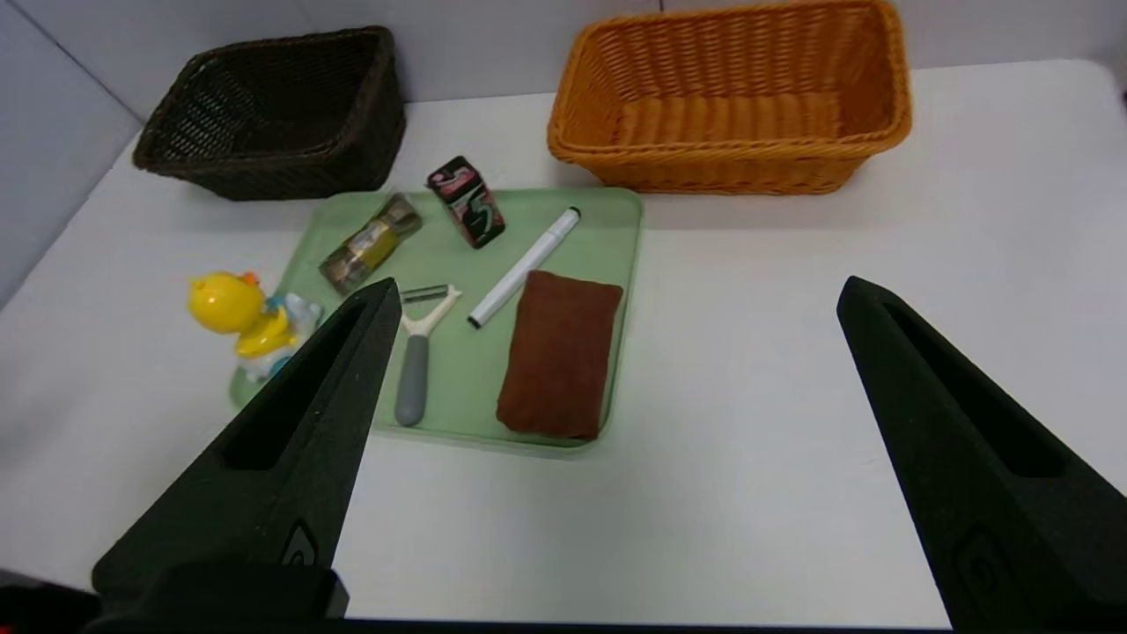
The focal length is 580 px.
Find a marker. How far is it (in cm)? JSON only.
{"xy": [549, 240], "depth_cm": 53.7}
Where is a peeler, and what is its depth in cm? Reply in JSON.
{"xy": [412, 379], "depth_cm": 49.1}
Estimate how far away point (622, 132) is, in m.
0.60
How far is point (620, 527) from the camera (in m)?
0.41
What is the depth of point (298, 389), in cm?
9.3
